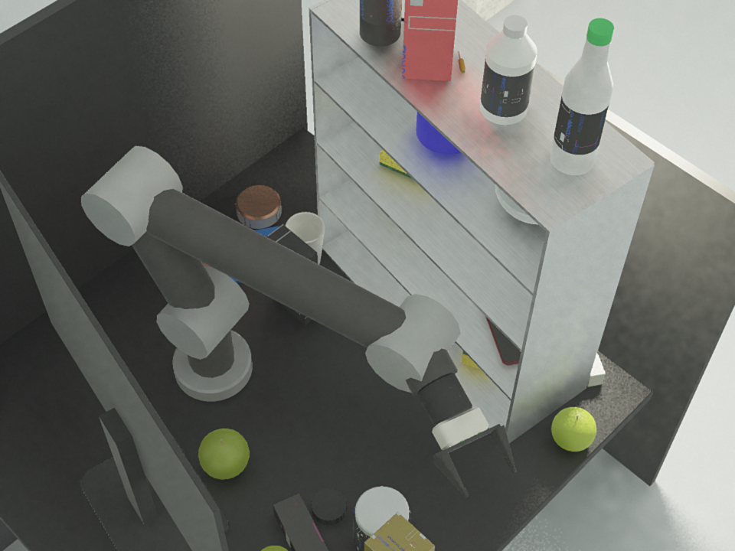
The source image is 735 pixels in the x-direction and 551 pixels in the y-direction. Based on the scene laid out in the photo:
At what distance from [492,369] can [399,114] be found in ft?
1.41

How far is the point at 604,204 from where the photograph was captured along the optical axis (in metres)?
1.55

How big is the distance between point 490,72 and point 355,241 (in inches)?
28.30

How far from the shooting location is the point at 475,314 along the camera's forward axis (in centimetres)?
194.8

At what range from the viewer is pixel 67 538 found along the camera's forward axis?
73.71 inches

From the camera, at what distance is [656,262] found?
2.12m

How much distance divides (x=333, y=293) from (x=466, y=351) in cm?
27.0

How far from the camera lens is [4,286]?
2001 mm

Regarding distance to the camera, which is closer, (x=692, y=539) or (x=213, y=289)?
(x=213, y=289)

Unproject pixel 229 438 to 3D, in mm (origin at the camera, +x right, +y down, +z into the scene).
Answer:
(-221, 261, 1895)

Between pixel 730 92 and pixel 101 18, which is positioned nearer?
pixel 101 18

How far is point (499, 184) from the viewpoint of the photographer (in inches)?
60.98

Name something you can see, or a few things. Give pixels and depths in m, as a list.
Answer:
- can (258, 207): 2.225 m

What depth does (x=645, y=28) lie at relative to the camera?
347.1 cm

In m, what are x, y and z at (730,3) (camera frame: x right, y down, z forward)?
(1.083, -0.812, 3.538)

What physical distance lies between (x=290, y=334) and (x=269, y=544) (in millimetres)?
394

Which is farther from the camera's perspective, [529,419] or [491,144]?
[529,419]

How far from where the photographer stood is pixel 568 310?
1732 mm
